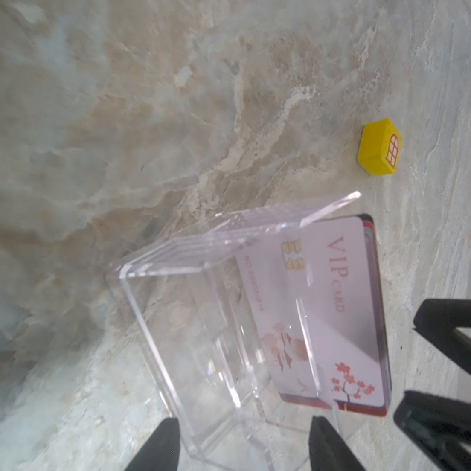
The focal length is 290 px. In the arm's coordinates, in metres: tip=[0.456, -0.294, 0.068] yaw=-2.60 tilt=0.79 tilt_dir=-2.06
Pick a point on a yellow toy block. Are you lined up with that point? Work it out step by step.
Yellow toy block: at (379, 147)
Spot straight below the gripper: (167, 375)
Offset right in the image ≈ 0.169 m
Offset up in the image ≈ 0.124 m
Image right, in the arm's axes = (cos(yaw), sin(yaw)) = (cos(-2.60), sin(-2.60)) = (-0.857, -0.516)
Image up, in the arm's axes = (-sin(yaw), cos(yaw)) = (0.516, -0.857)
Move = offset right · image right + offset up · image up = 0.169 · (-0.857, -0.516) + 0.124 · (0.516, -0.857) = (-0.081, -0.193) m
New position = tip + move = (0.456, -0.294) + (-0.081, -0.193) = (0.375, -0.487) m
Distance to move = √((-0.081)² + (-0.193)²) = 0.209 m
Lined up (within 0.02 m)? 0.209 ≥ 0.02, so no
